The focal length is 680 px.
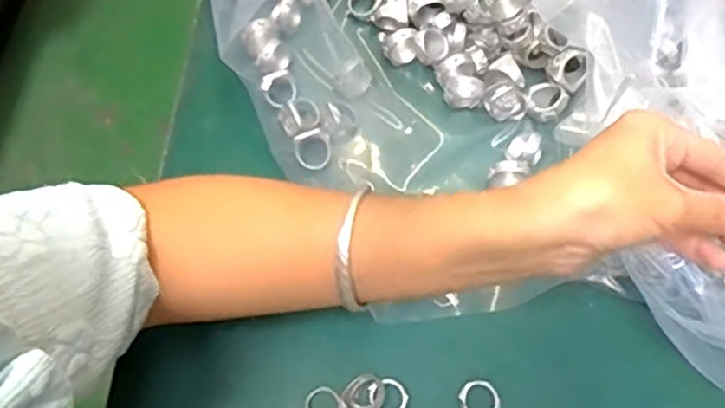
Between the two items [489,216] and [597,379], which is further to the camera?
[597,379]

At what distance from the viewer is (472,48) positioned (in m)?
0.46

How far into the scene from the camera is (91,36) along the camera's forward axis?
1.31m

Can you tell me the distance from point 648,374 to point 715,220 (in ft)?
0.43

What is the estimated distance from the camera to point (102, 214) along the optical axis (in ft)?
1.01

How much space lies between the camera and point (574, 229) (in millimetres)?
288

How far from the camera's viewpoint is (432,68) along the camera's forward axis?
47.1 cm

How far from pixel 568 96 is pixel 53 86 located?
1126 millimetres

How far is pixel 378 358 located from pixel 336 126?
5.95 inches

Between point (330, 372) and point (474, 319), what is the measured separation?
9.2 centimetres

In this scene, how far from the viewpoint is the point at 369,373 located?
399 millimetres

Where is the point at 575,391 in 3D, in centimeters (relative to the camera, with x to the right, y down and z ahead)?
(12.3, 10.8, 40.0)

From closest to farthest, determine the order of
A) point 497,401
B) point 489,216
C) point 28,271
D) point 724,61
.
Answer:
1. point 28,271
2. point 489,216
3. point 497,401
4. point 724,61

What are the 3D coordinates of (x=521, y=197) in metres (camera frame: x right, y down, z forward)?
(0.069, -0.004, 0.297)

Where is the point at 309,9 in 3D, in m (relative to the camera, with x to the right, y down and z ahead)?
(-0.039, -0.142, 0.487)

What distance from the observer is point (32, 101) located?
4.193 ft

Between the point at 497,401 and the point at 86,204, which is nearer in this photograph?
the point at 86,204

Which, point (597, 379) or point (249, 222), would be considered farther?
point (597, 379)

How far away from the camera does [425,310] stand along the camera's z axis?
16.45 inches

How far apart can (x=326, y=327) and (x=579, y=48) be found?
24.4cm

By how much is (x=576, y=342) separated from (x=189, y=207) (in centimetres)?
23.8

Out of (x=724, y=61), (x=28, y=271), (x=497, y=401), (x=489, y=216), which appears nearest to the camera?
(x=28, y=271)

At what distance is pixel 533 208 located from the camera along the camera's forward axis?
0.29 metres
